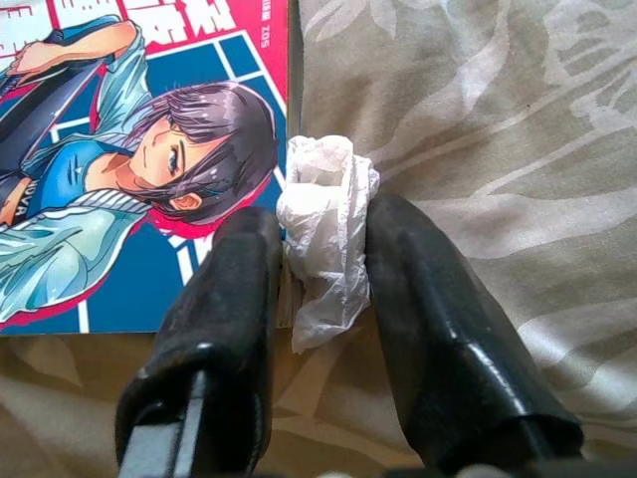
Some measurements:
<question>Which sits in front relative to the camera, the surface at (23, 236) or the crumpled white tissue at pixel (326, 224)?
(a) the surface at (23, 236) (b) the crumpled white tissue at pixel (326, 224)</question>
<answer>b</answer>
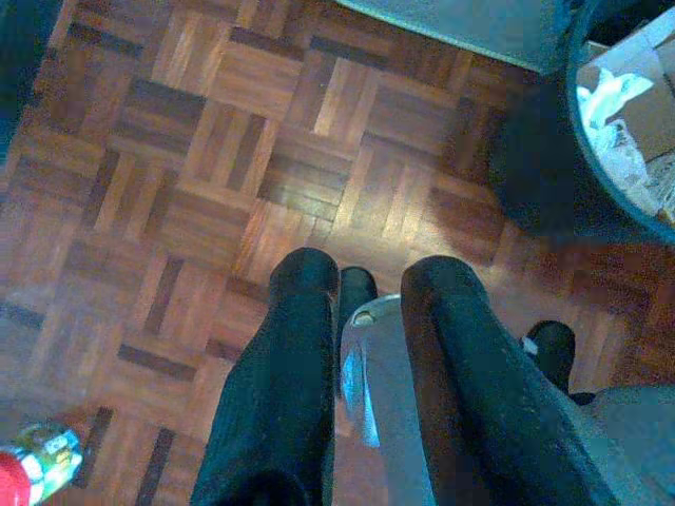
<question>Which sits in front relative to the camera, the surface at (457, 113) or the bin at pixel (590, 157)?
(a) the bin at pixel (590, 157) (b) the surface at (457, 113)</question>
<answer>a</answer>
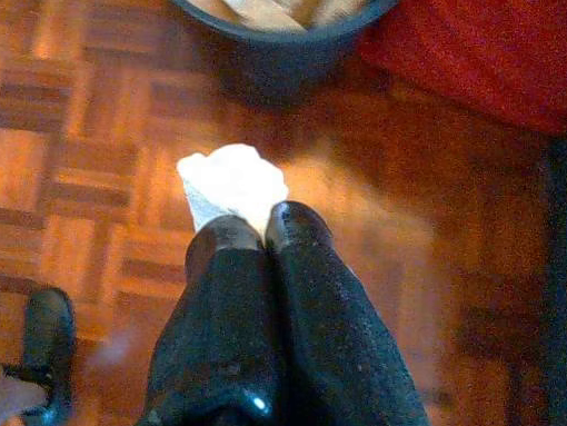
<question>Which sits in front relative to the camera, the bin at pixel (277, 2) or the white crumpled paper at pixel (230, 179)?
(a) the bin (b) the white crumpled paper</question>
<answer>b</answer>
